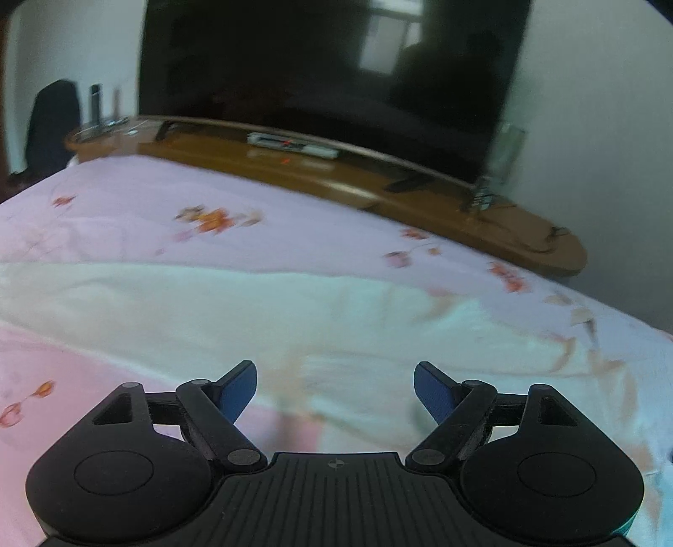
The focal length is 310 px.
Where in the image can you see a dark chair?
(53,122)

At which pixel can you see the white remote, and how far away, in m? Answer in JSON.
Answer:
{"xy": [292, 144], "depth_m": 0.875}

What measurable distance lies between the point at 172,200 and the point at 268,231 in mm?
149

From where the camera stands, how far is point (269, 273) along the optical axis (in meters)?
0.301

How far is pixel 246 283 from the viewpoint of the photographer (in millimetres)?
285

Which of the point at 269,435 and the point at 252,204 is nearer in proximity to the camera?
the point at 269,435

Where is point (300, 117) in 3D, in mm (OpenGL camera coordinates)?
(-103, 507, -817)

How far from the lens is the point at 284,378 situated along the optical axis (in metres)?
0.215

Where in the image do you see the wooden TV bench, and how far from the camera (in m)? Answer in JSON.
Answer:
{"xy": [484, 219], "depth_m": 0.802}

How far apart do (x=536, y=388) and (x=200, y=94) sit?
112.8 cm

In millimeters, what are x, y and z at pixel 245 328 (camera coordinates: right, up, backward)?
(-72, -30, -244)

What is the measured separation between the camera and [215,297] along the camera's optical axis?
0.261 meters

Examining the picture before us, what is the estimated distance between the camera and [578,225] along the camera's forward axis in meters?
0.952

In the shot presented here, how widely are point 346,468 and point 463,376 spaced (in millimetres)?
217

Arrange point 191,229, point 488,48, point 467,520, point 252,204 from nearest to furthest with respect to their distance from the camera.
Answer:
1. point 467,520
2. point 191,229
3. point 252,204
4. point 488,48

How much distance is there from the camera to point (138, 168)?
0.432 meters

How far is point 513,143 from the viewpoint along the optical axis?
79.8 centimetres

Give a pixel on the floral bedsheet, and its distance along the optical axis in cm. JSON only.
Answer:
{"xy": [126, 189], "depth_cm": 37.0}

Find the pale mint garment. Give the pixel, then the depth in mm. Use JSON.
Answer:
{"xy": [252, 303], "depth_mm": 266}

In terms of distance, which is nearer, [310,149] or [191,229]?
[191,229]

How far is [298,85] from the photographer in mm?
757

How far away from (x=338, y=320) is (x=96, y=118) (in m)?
1.640
